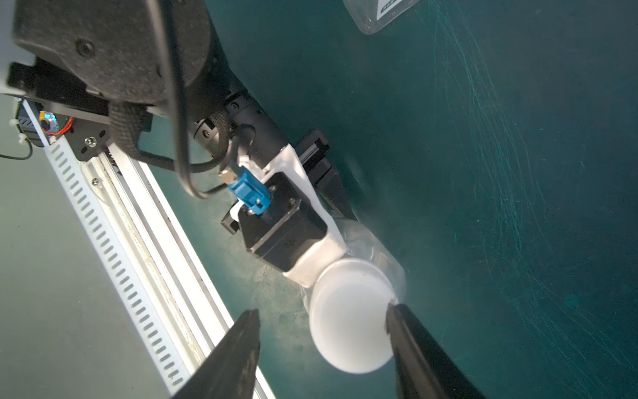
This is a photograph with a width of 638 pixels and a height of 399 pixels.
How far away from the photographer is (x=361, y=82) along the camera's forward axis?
0.847 feet

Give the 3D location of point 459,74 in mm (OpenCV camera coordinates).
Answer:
(147, -122, 242)

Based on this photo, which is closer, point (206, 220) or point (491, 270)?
point (491, 270)

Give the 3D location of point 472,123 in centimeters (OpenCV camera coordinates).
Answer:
(16.0, -7.4, 24.3)

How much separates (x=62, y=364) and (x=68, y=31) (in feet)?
1.529

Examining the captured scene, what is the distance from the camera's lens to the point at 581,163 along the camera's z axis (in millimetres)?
231

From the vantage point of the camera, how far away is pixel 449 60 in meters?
0.243

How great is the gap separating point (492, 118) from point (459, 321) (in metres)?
0.202

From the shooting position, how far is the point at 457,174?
24.9 centimetres

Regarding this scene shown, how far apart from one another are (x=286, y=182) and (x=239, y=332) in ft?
0.293

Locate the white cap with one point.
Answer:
[348,317]

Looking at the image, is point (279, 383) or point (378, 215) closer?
point (378, 215)

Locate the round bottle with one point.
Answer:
[381,254]

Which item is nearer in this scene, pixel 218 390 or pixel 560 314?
pixel 218 390

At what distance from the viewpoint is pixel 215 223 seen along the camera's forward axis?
0.977 ft

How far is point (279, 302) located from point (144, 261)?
0.629ft

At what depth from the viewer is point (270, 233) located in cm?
14.1

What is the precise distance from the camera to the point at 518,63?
0.765 ft

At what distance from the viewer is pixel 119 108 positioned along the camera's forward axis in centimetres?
11.1
